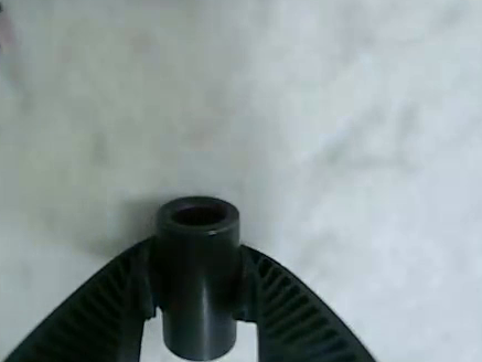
<question>Looking at the picture, what's the actual width of the black cylindrical sleeve?</question>
<answer>2.3 centimetres.</answer>
<question>How far does the black cylindrical sleeve lie from the point of view of this shot?</question>
<answer>12.2 centimetres.</answer>
<question>length the black cylindrical sleeve please</question>
<answer>4.3 centimetres.</answer>
